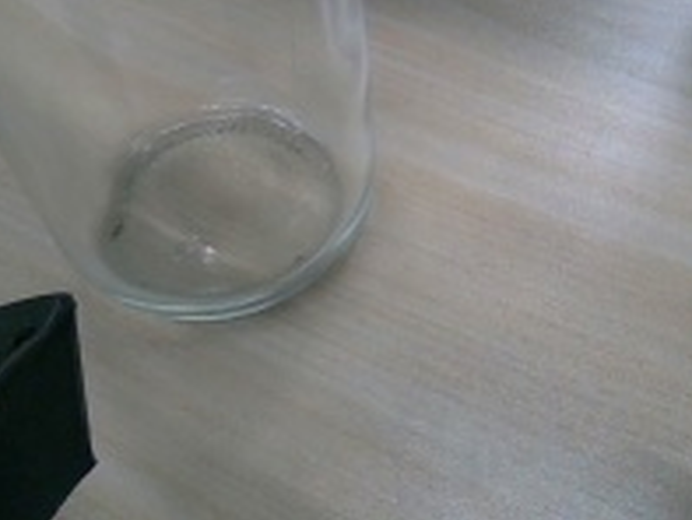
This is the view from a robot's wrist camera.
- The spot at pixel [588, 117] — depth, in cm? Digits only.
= 16.4
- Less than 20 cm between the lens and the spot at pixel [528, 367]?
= yes
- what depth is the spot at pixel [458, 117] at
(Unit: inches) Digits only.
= 6.6
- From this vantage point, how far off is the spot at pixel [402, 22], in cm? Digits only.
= 18.9
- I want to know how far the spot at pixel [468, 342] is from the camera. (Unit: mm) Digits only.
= 134
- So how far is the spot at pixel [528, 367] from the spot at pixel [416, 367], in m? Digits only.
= 0.019
